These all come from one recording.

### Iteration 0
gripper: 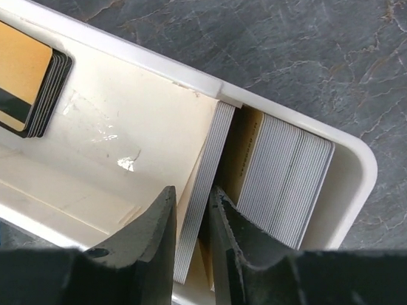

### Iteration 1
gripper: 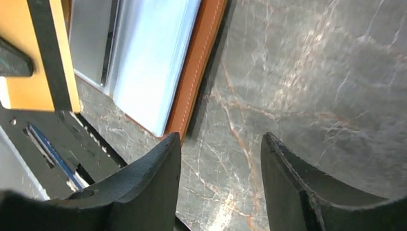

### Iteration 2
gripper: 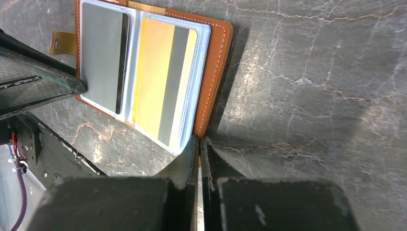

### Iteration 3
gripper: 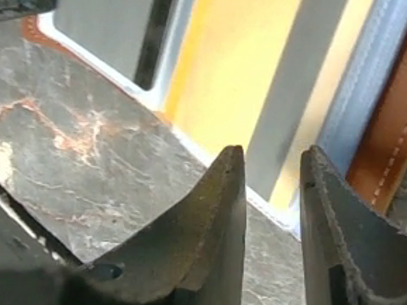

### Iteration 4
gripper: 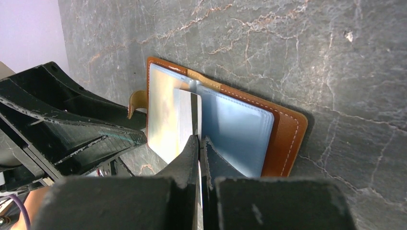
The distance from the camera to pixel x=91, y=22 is 33 centimetres.
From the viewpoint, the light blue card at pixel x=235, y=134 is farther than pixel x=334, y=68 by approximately 4 centimetres.
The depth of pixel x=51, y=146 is 18 centimetres.
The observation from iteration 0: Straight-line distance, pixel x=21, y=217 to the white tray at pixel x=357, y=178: 15 centimetres.
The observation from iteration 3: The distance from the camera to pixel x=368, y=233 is 9 centimetres.
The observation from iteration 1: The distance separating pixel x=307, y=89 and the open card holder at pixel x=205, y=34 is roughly 7 centimetres.
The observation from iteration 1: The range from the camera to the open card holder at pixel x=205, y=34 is 17 centimetres.
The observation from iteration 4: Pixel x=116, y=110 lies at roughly 22 centimetres from the camera.
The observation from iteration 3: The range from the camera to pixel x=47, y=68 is 25 centimetres.
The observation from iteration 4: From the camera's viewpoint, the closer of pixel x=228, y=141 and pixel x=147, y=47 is pixel x=228, y=141.
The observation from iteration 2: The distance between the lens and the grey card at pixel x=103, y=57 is 18 centimetres.
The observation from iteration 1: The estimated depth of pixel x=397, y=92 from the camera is 12 centimetres.
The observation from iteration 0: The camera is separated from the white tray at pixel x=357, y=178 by 13 centimetres.
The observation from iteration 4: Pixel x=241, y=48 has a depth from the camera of 13 centimetres.
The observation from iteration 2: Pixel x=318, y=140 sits 11 centimetres from the camera.
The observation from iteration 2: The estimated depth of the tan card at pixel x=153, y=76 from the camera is 15 centimetres.
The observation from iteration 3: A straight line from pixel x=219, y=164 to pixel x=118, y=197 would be 12 centimetres long.
